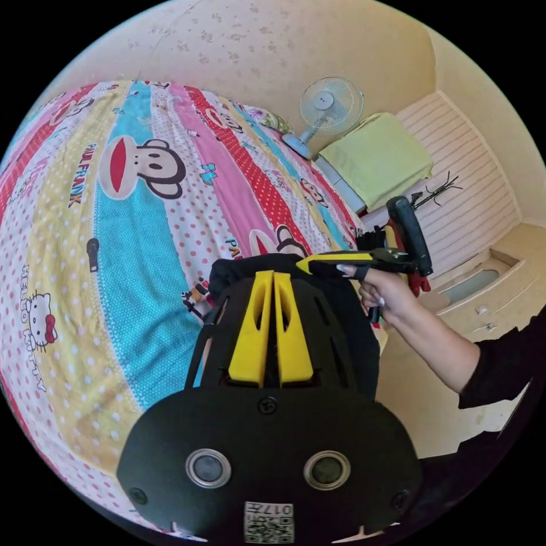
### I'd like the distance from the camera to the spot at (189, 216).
The distance between the lens and the spot at (189, 216) is 0.258 metres.

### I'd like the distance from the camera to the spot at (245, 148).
The distance between the lens and the spot at (245, 148) is 0.536 metres.

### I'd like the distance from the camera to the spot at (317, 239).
The distance between the lens and the spot at (317, 239) is 0.530 metres.

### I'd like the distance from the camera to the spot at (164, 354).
The distance between the lens and the spot at (164, 354) is 0.150 metres.

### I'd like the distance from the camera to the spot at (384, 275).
The distance between the lens and the spot at (384, 275) is 0.198 metres.

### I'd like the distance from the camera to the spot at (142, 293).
The distance between the lens and the spot at (142, 293) is 0.164 metres.

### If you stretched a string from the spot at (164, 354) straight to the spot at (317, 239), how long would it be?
From the spot at (164, 354) to the spot at (317, 239) it is 0.508 metres.

